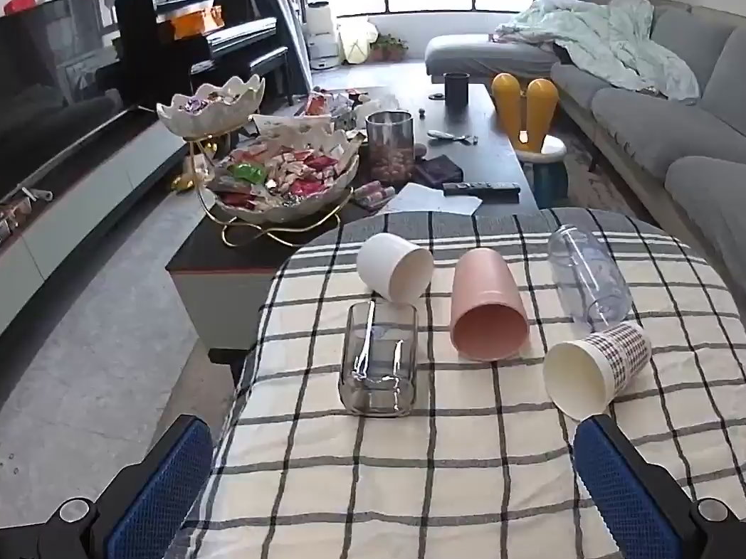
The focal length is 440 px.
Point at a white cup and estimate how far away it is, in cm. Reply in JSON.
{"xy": [395, 267], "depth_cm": 44.9}
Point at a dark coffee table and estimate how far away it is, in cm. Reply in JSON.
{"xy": [470, 153], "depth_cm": 104.4}
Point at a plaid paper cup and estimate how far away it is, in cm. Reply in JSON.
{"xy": [598, 367], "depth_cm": 32.2}
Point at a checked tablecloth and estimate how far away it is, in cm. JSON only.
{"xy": [434, 523], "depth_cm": 29.9}
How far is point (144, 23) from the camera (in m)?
1.763
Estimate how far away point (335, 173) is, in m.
0.797
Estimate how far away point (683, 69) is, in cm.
158.6
